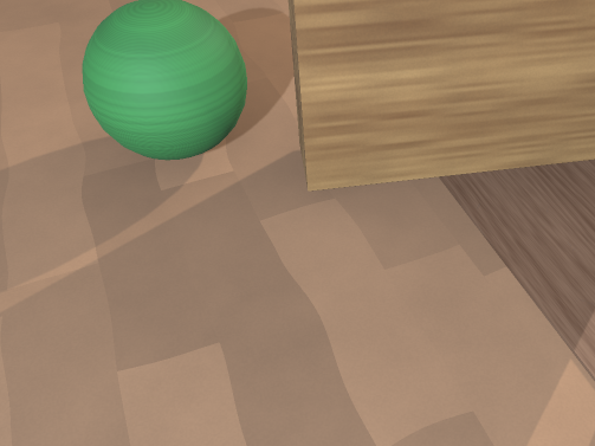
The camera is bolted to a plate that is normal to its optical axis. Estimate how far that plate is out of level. about 47°
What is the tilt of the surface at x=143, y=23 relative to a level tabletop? about 20°
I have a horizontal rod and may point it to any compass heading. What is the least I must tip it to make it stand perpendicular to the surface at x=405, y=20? about 0°
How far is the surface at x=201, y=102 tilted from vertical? about 12°
